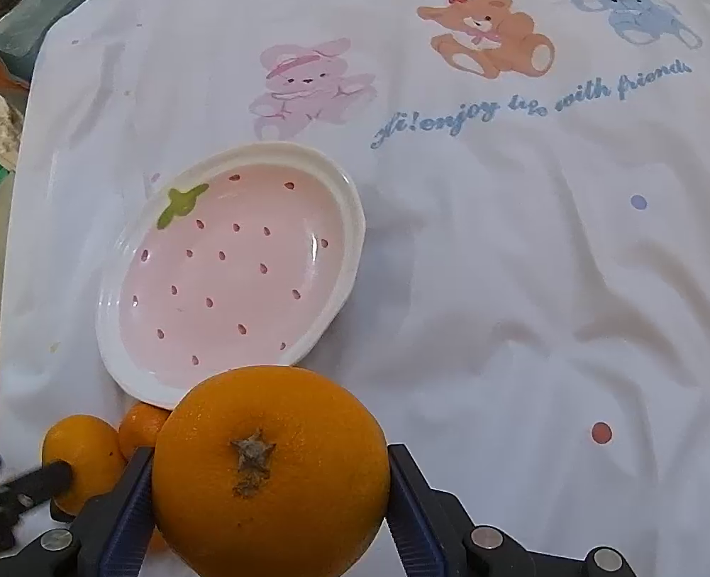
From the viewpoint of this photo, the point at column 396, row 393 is 8 in away.
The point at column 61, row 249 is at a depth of 13 in.
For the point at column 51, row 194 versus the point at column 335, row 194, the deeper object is the point at column 51, row 194.
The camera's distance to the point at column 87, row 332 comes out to 11 in.
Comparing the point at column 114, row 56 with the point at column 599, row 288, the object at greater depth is the point at column 114, row 56.
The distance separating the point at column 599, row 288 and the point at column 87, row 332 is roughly 13 in.
